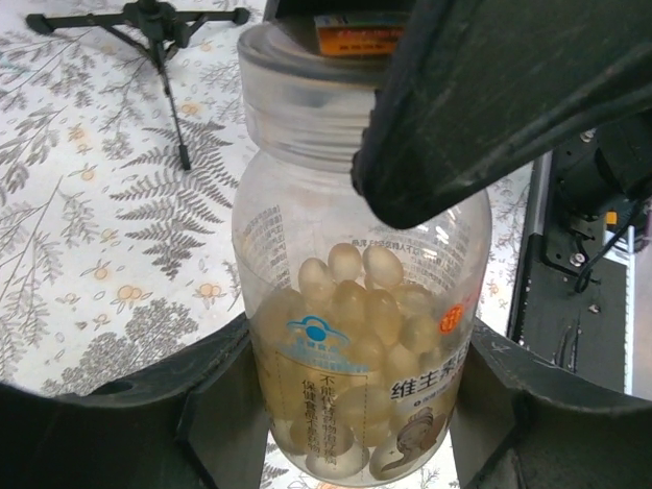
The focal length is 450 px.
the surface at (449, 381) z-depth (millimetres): 94
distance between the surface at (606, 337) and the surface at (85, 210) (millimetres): 498
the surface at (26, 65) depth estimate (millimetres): 419
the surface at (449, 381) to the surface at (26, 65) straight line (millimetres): 474
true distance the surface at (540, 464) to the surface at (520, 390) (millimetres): 14
